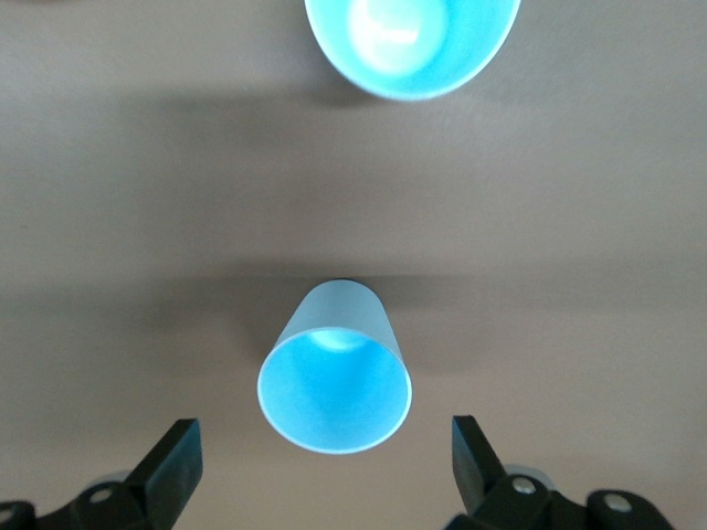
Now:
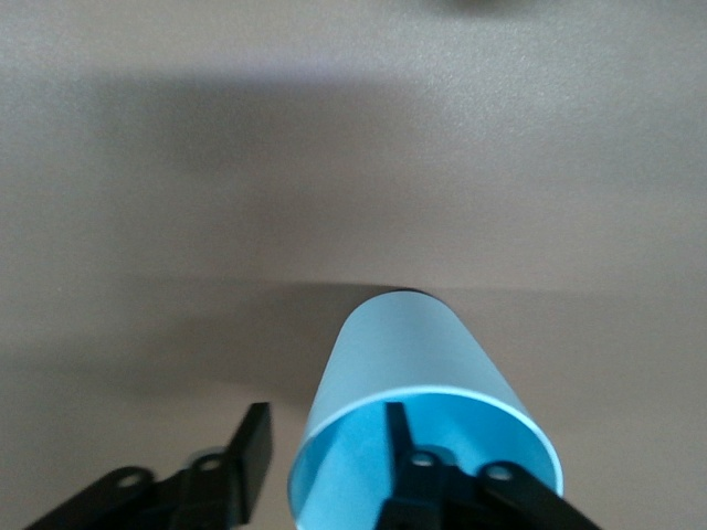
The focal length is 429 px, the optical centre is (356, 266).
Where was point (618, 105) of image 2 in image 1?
[468, 148]
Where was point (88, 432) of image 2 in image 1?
[134, 388]
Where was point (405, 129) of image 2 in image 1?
[333, 171]
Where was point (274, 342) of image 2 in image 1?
[259, 317]
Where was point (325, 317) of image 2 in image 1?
[292, 297]
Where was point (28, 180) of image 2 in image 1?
[91, 216]
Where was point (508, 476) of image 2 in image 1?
on the gripper
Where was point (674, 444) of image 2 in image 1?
[548, 377]
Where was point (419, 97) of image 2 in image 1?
[339, 150]
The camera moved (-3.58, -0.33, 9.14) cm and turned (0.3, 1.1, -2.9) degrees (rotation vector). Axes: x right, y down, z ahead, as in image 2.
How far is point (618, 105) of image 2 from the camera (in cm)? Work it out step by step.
Match in image 1: (468, 148)
Lens distortion: small
With the camera's turn undone = (468, 148) rotated by (-0.3, -1.1, 2.9) degrees = (465, 157)
Parallax in x = 465 - 618 = -153 px
Pixels from centre = 465 - 356 = 109 px
Depth = (focal length · move right - pixels from centre · move ahead) / parallax = (429 · (-3.58) - 109 · 9.14) / (-153) = (-1535.82 - 996.26) / (-153) = -2532.08 / (-153) = 16.5 cm
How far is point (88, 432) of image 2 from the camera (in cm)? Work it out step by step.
Match in image 1: (134, 388)
Lens distortion: small
With the camera's turn undone = (134, 388) rotated by (-0.3, -1.1, 2.9) degrees = (117, 380)
Parallax in y = 380 - 432 = -52 px
Pixels from centre = 380 - 266 = 114 px
Depth = (focal length · move down - pixels from centre · move ahead) / parallax = (429 · (-0.33) - 114 · 9.14) / (-52) = (-141.57 - 1041.96) / (-52) = -1183.53 / (-52) = 22.8 cm
